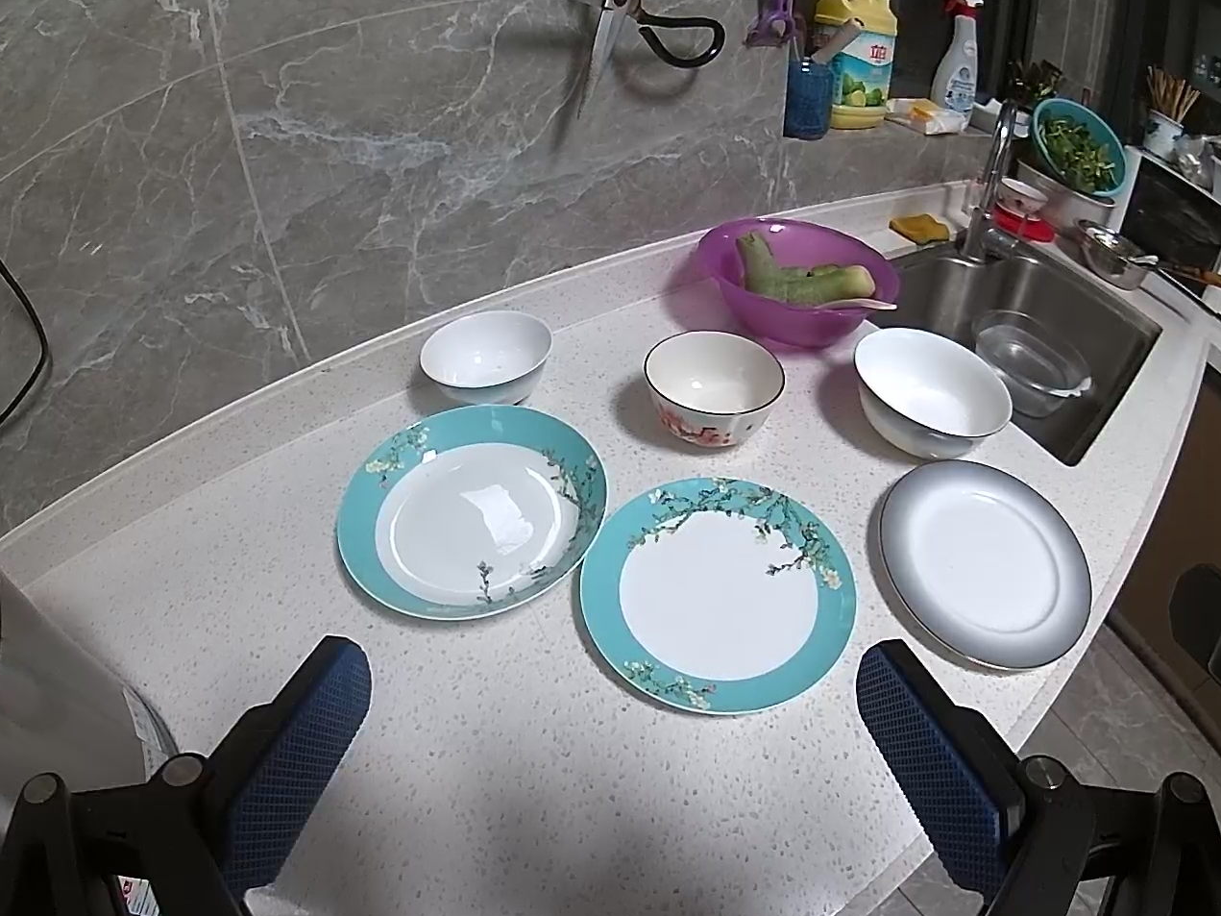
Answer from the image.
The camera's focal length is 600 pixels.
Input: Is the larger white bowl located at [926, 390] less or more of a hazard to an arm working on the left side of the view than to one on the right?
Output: less
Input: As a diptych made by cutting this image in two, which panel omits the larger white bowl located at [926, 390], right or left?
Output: left
